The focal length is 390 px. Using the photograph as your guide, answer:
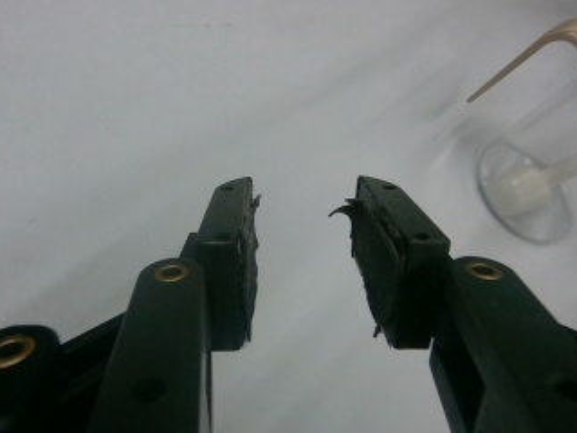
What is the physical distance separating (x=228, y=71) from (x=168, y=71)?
3.5 centimetres

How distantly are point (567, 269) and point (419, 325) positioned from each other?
0.23 metres

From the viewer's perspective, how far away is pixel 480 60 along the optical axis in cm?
31.6

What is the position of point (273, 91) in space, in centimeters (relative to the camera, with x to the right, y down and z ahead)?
(-1.0, -7.7, 24.1)

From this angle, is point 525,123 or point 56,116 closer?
point 56,116

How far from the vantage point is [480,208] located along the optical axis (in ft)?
0.83

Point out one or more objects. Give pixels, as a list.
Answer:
- jar (568, 170)

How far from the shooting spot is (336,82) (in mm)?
259

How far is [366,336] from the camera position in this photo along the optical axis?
19.6 cm

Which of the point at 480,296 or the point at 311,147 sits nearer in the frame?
the point at 480,296

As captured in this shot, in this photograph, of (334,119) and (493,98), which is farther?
(493,98)

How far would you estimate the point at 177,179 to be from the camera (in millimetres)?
199

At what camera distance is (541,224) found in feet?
0.84

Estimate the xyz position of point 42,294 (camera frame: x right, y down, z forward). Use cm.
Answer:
(-10.3, 3.3, 16.0)

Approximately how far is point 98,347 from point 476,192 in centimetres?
25.1

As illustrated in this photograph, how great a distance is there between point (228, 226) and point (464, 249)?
0.634 feet

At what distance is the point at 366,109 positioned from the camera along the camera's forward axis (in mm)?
258

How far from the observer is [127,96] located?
20.9 centimetres
